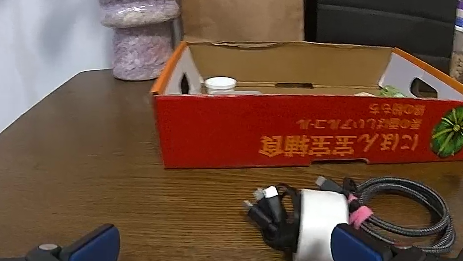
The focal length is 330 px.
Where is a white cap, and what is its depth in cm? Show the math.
Location: (216, 83)
Opposite edges: (205, 85), (236, 82)
Size in pixels = √((236 - 205)² + (85 - 82)²) = 31 px
Actual size ≈ 4.4 cm
Distance from the camera = focal length · actual size / size in pixels = 330 · 4.4 / 31 = 46.8 cm
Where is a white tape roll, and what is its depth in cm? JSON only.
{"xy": [325, 210], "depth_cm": 17.8}
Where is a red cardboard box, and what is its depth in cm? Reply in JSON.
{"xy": [307, 115], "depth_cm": 27.0}
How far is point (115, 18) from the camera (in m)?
0.473
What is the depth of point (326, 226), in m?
0.173
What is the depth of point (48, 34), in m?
0.618
